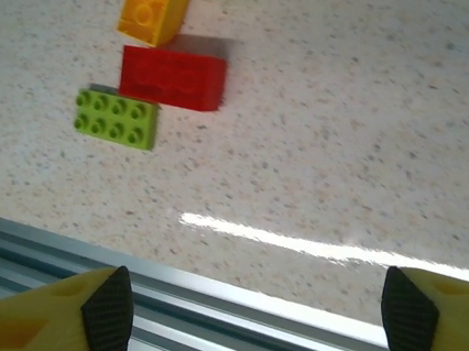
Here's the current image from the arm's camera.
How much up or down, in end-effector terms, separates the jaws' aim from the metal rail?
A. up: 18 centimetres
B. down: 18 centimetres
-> B. down: 18 centimetres
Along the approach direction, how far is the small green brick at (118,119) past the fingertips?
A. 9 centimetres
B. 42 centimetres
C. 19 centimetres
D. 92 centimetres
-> C. 19 centimetres
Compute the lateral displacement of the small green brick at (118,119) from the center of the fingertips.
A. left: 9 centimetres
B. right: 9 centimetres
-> A. left: 9 centimetres
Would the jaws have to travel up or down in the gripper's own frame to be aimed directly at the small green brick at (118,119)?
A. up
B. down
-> B. down
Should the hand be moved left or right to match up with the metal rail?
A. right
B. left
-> B. left
